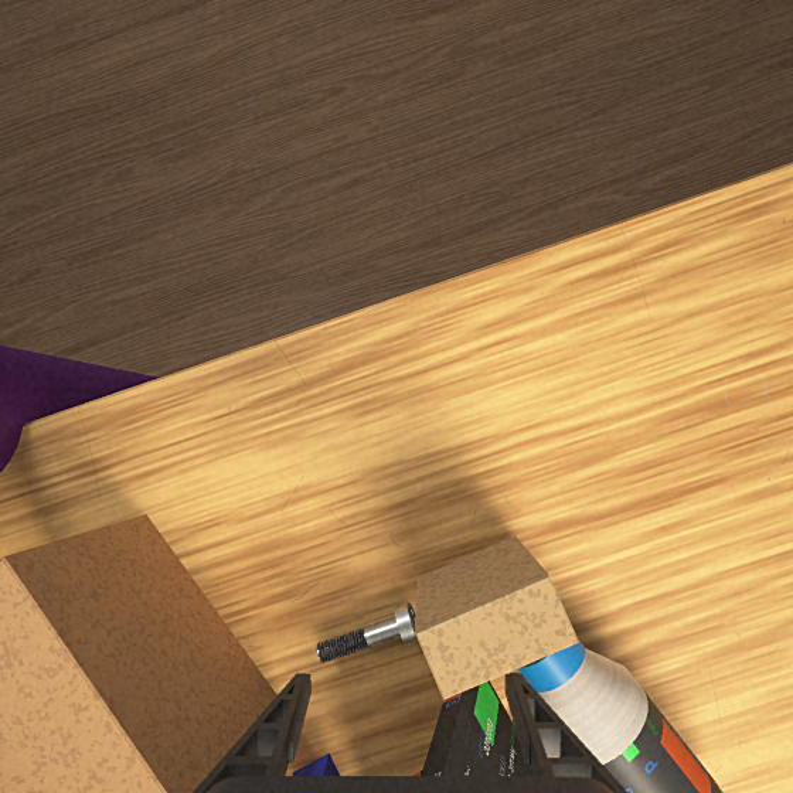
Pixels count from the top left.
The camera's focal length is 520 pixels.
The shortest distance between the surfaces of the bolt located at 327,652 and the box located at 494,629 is 8 millimetres.
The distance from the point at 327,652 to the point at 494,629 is 100 millimetres.
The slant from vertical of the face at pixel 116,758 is 90 degrees.
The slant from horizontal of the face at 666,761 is 33 degrees.
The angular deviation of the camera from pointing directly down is 5 degrees.
